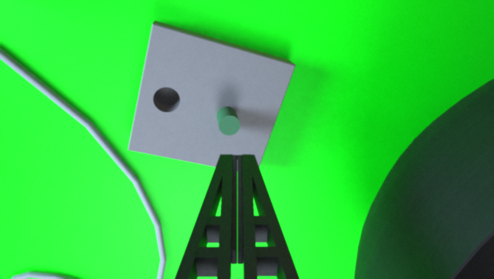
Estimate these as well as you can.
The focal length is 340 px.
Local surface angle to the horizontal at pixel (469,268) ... 37°
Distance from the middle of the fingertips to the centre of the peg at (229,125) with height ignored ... 0.2 inches
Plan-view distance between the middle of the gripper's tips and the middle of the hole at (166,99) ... 1.1 inches
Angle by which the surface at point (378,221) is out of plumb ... 19°
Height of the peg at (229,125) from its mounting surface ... 0.5 inches
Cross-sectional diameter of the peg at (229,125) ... 0.4 inches
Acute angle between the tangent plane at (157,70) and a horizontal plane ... 0°
